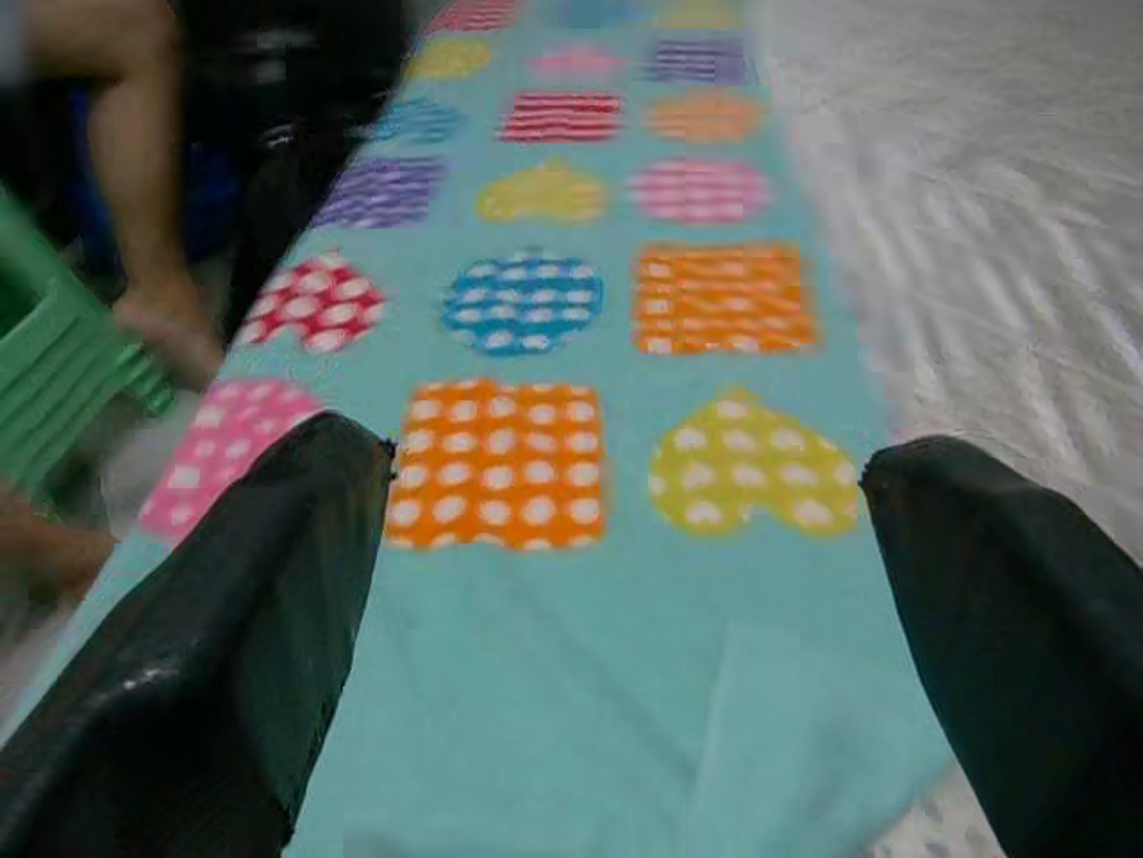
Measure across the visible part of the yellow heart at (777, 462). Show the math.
Real span ≈ 12.3 cm
Endpoints: (652, 462), (850, 462)
Apparent span = 850 − 652 = 198 px
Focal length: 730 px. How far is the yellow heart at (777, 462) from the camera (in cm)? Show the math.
Distance from the camera = focal length × real span ÷ apparent span = 730 × 12.3 ÷ 198 = 45.3 cm
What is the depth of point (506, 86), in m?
0.90
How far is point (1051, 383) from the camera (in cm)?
50.4
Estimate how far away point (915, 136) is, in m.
0.77
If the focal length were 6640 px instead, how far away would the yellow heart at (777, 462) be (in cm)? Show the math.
Distance from the camera = focal length × real span ÷ apparent span = 6640 × 12.3 ÷ 198 = 412.5 cm
